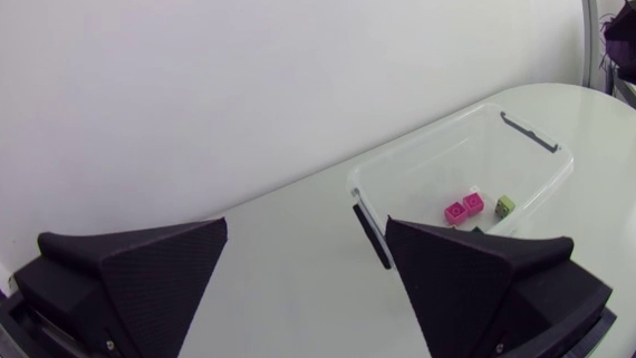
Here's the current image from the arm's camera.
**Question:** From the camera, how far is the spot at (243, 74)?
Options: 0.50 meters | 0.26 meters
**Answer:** 0.50 meters

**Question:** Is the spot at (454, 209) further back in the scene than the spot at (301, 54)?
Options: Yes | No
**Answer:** No

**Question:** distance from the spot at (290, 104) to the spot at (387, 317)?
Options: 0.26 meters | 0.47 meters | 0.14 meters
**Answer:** 0.47 meters

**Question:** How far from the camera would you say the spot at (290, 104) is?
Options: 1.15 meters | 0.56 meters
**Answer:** 0.56 meters

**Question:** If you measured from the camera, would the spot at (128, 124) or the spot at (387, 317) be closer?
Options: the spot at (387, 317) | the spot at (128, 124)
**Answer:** the spot at (387, 317)

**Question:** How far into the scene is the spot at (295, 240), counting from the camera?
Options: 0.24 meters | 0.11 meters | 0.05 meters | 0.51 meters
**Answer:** 0.51 meters

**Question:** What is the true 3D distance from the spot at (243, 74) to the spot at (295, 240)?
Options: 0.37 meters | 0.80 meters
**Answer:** 0.37 meters

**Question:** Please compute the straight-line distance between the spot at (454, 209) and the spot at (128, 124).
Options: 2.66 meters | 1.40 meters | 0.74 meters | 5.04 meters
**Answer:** 0.74 meters

